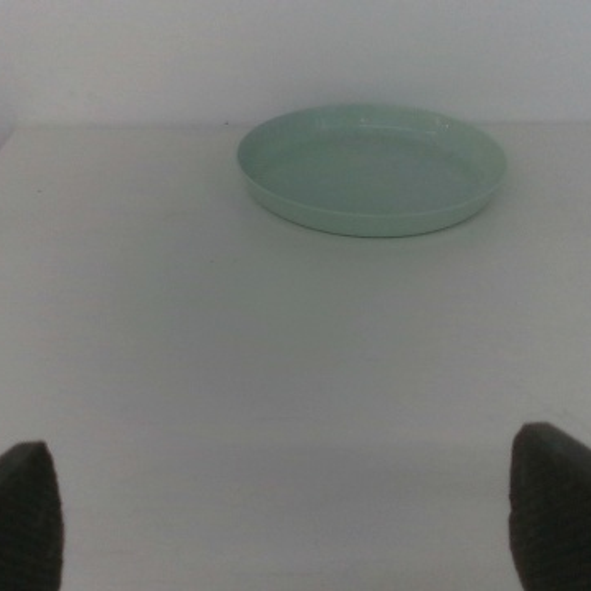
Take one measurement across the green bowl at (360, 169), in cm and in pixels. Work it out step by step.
True size ≈ 18.0 cm
Edge pixels: (243, 170), (503, 170)
Apparent size = 503 − 243 = 260 px
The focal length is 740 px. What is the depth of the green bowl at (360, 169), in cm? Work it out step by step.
Depth = focal length × true size / apparent size = 740 × 18.0 / 260 = 51.2 cm
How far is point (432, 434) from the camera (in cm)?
32.1
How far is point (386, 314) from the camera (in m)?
0.398
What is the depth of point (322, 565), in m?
0.266
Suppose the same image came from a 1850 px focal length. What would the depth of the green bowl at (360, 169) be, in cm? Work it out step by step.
Depth = focal length × true size / apparent size = 1850 × 18.0 / 260 = 128.1 cm
